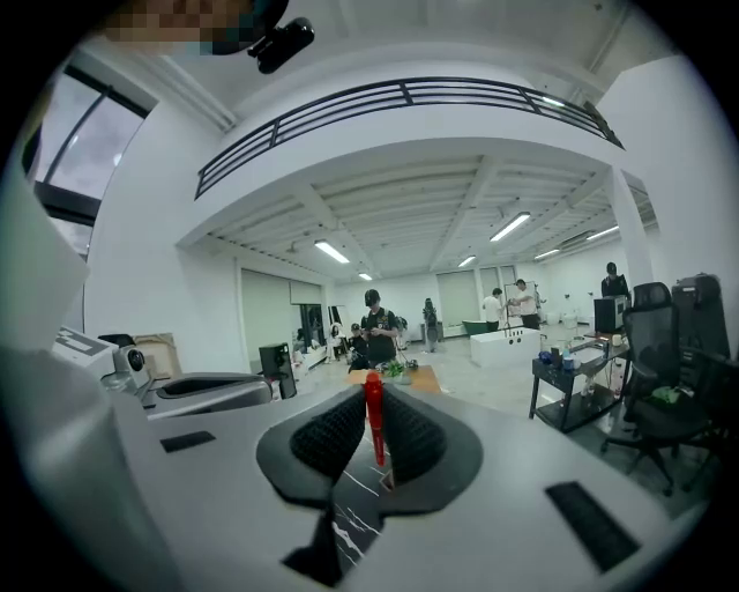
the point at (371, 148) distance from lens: 108 centimeters
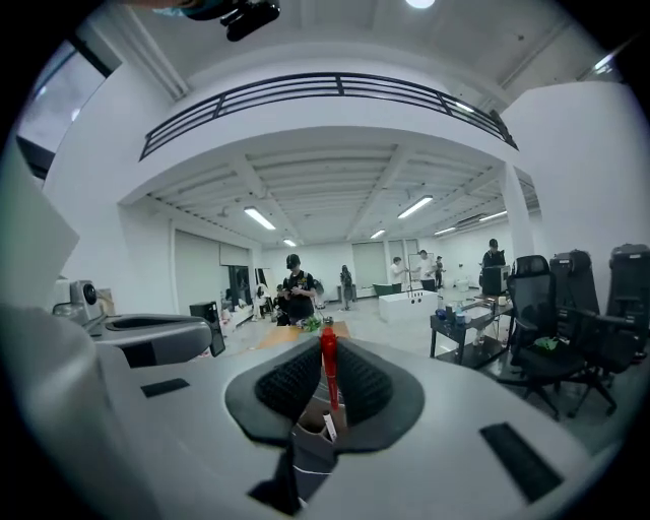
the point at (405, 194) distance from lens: 291 centimeters
